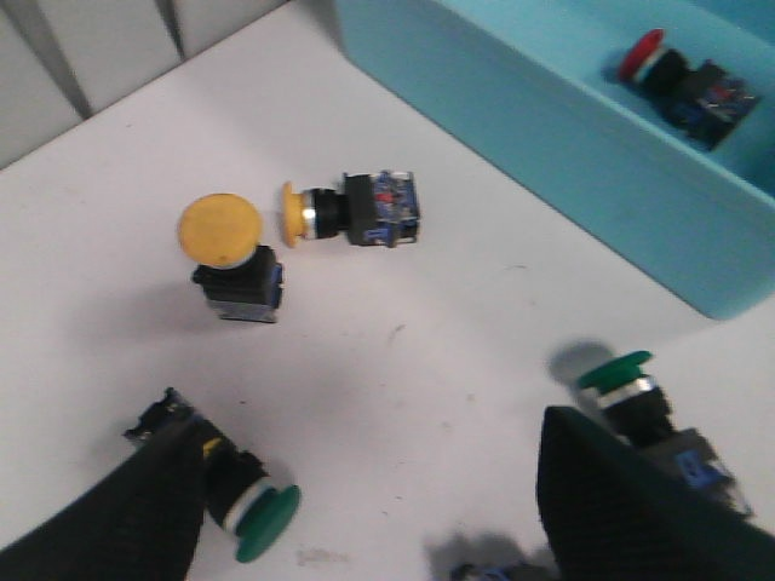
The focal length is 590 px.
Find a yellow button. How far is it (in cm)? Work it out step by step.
Position in the image: (219, 229)
Edge pixels: (178, 230), (262, 230)
Apparent size = 262 − 178 = 84 px
Physical size ≈ 3.6 cm
Distance from the camera = focal length × physical size / apparent size = 590 × 3.6 / 84 = 25.3 cm
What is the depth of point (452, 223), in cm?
35.3
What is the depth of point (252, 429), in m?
0.298
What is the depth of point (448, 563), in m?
0.269
